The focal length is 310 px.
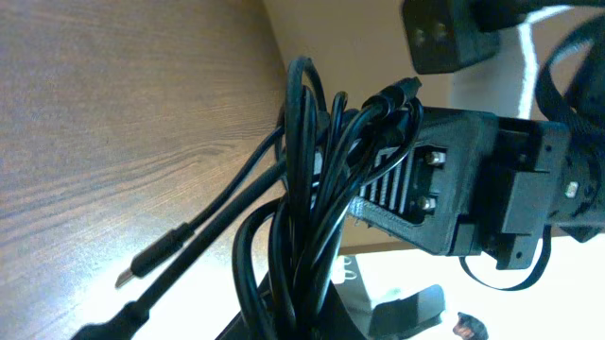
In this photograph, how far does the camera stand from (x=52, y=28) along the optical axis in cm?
28.4

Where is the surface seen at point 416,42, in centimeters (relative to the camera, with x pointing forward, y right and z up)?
(16.6, 6.2, 7.0)

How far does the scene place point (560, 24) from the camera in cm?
61.5

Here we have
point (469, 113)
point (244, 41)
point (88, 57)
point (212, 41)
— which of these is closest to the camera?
point (469, 113)

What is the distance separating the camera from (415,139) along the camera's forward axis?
131 millimetres

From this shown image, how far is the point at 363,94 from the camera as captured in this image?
79.1cm

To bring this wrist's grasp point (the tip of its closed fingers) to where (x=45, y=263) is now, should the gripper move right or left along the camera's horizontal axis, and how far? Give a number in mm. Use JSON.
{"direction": "left", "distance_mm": 202}

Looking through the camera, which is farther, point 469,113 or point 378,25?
point 378,25

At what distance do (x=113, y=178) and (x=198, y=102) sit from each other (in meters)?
0.189

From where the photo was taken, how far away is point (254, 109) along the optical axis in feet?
2.019

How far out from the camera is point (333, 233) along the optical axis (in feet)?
0.307

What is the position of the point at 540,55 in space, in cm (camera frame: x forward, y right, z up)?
(63.8, 49.8, 24.3)

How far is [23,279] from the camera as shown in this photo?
0.225 m

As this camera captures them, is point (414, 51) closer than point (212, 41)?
Yes

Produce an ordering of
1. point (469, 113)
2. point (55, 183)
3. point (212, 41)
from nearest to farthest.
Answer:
1. point (469, 113)
2. point (55, 183)
3. point (212, 41)

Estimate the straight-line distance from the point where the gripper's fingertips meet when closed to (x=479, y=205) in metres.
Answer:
0.098

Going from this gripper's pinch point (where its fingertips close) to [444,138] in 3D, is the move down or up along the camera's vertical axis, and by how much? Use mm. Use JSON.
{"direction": "up", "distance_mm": 48}

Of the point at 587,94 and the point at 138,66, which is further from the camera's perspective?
the point at 138,66

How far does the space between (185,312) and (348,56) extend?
672mm

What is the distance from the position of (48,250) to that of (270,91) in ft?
1.775

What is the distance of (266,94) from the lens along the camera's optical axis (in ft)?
2.237

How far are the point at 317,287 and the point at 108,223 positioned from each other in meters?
0.286

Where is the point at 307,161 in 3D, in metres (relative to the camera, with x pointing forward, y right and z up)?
(0.095, 0.001, 0.003)

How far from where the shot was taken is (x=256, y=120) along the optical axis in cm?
61.3

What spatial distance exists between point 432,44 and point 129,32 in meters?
0.361

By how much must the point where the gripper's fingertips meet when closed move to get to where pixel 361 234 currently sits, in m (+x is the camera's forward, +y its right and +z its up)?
(0.808, 0.173, -0.155)

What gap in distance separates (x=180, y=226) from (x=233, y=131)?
0.219 m
